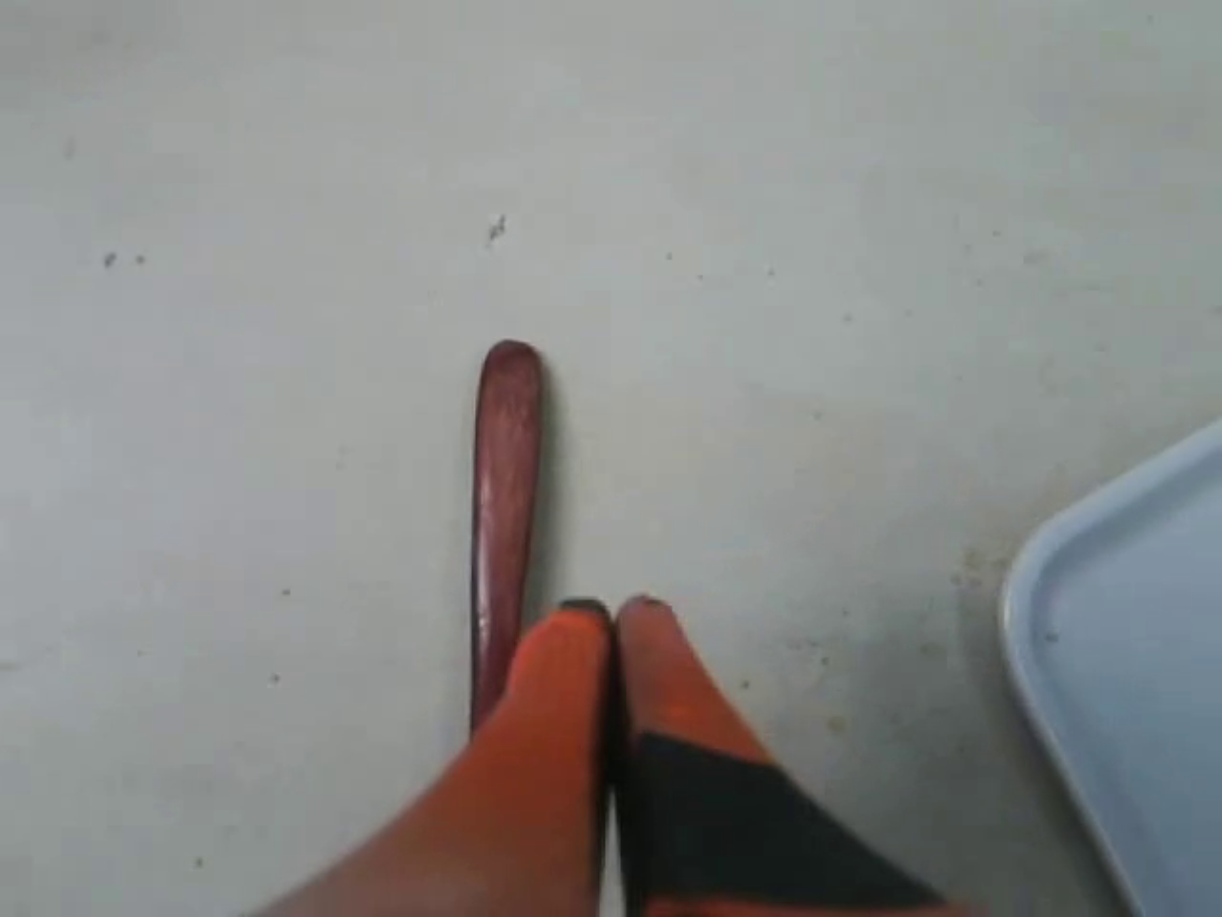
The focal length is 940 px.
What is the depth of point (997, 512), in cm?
23.3
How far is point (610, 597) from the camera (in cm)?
21.2
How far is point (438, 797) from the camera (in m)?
0.07
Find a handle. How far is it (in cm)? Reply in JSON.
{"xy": [510, 381], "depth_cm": 20.9}
